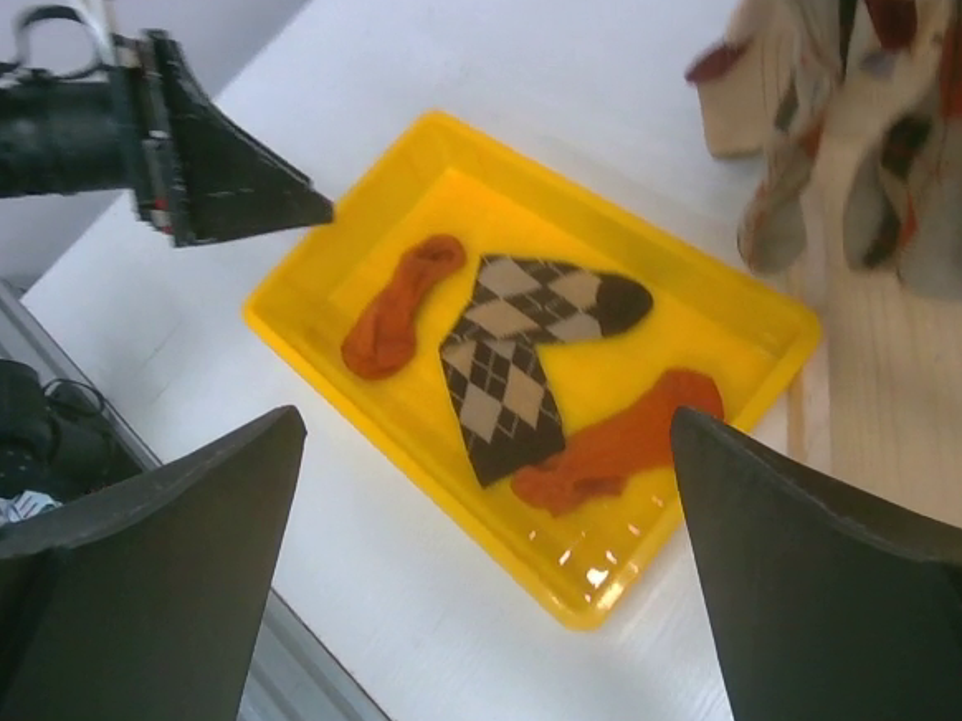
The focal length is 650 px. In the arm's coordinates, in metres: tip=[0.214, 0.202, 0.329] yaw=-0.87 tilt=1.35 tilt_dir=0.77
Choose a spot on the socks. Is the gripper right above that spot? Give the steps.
Socks: at (511, 371)
Where the gripper would land: (603, 575)
Error right in the picture ≈ -0.064 m
Error up in the picture ≈ 0.159 m
Picture right, in the arm's axes = (cos(yaw), sin(yaw)) = (cos(-0.87), sin(-0.87)) = (0.645, -0.764)
Picture up, in the arm's axes = (-sin(yaw), cos(yaw)) = (0.764, 0.645)
Move = error right × picture right + error up × picture up = -0.064 × (0.645, -0.764) + 0.159 × (0.764, 0.645) = (0.080, 0.151) m
Target = tip + move = (0.214, 0.202) + (0.080, 0.151) = (0.294, 0.353) m
Length of the move = √(0.080² + 0.151²) = 0.171 m
Lined up (within 0.02 m)? 0.171 ≥ 0.02, so no
